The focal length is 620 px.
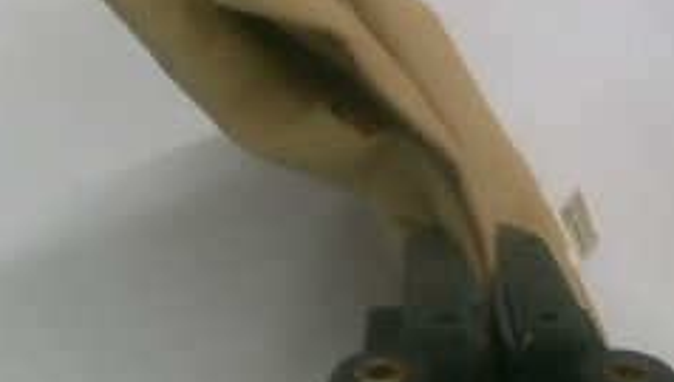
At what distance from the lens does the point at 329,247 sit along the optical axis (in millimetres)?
213

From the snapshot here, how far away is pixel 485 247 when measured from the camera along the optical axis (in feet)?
0.317

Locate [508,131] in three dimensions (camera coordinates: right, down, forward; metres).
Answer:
(0.078, -0.027, 0.276)

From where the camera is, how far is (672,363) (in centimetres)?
22.8

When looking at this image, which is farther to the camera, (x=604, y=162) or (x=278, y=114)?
(x=604, y=162)

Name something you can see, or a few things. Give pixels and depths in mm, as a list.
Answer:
- trousers [346, 80]: 102 mm
- small white label [576, 219]: 257 mm

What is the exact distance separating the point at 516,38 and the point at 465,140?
24.3cm

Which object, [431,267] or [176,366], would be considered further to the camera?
[176,366]

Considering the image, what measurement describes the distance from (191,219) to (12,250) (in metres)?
0.049

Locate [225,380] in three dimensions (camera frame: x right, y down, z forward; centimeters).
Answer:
(-3.2, 5.4, 17.7)

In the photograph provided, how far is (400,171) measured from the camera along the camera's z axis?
101 millimetres

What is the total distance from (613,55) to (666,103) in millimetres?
41

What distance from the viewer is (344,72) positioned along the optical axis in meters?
0.100

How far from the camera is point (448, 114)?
9.8cm

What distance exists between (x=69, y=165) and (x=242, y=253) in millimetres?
59

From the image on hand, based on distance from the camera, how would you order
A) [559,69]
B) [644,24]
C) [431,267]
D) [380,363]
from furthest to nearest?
[644,24] → [559,69] → [431,267] → [380,363]

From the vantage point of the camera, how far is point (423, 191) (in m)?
0.102

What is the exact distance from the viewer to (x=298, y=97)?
0.104 m
